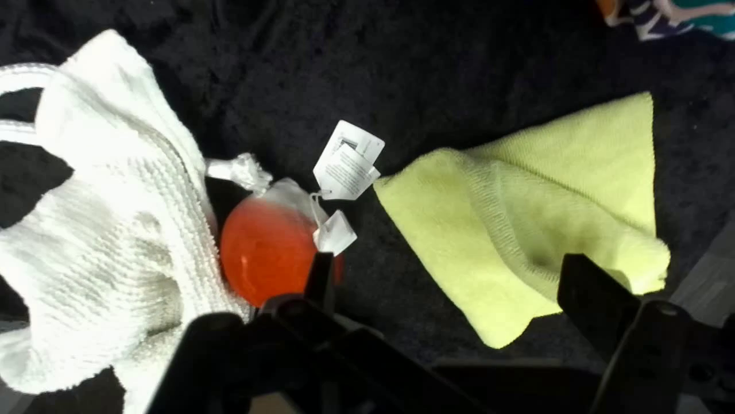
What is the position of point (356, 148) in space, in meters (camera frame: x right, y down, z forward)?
(-0.009, -0.039, 0.269)

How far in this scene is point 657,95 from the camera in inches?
9.59

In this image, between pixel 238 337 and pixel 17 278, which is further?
pixel 17 278

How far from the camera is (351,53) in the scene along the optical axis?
237 millimetres

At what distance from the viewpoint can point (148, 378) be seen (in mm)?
264

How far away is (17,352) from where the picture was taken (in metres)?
0.27

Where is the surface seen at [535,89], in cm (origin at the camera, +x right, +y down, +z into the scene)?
(9.6, -7.0, 24.4)

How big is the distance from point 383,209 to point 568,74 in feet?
0.46

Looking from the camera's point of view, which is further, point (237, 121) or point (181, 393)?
point (237, 121)

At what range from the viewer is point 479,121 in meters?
0.26

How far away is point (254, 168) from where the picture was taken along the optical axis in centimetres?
23.7

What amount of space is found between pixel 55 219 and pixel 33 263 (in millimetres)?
28

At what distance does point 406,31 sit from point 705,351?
19.2 centimetres

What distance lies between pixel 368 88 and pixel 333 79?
0.068 feet

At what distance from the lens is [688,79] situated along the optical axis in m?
0.24

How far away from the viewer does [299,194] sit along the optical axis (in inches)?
10.15

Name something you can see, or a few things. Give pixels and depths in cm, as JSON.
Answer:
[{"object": "white textured cloth", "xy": [115, 247], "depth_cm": 25.1}, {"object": "crumpled yellow cloth", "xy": [505, 218], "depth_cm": 22.1}]

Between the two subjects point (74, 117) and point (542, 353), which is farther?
point (542, 353)
